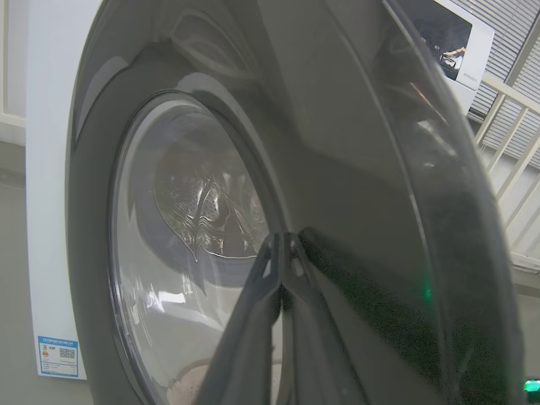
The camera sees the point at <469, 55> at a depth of 41.0 centimetres.
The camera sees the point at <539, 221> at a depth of 143.8 centimetres.
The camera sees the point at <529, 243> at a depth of 148.4 centimetres.
